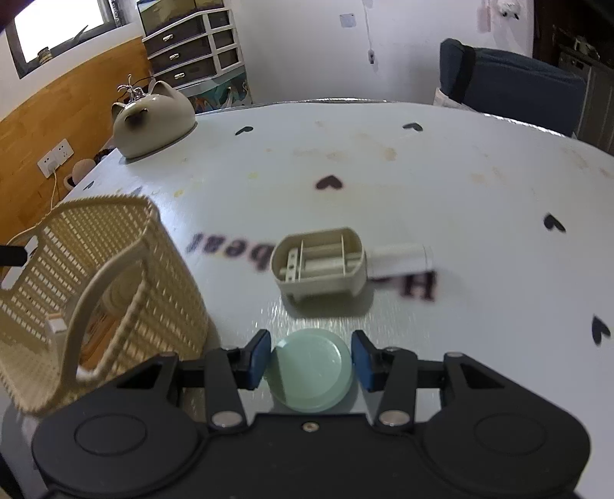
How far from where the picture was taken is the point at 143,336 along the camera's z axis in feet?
0.380

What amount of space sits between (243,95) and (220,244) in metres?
1.100

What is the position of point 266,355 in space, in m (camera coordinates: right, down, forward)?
(-0.021, 0.040, 0.123)

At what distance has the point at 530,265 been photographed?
0.589ft

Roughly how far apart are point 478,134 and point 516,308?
0.902 feet

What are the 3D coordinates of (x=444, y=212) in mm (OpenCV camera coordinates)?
(115, -47, 229)

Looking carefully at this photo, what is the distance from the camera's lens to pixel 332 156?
31.2 cm

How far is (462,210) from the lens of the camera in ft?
0.746

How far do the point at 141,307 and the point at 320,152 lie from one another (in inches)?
10.81

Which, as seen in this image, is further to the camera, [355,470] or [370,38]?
[370,38]

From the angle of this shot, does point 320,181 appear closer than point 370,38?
Yes

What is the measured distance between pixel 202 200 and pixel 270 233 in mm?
111

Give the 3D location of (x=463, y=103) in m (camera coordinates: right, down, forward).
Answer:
(0.342, -0.371, 0.504)

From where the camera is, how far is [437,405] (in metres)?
0.130

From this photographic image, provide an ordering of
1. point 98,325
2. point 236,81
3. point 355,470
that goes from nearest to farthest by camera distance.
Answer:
point 355,470
point 98,325
point 236,81

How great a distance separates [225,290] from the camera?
212mm

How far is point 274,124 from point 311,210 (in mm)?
237

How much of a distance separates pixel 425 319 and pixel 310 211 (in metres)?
0.139

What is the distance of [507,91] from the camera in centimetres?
42.8

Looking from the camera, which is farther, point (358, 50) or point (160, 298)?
point (358, 50)

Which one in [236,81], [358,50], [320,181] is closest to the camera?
[320,181]

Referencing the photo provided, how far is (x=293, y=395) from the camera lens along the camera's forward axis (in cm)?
12.2

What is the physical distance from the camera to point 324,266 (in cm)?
19.4
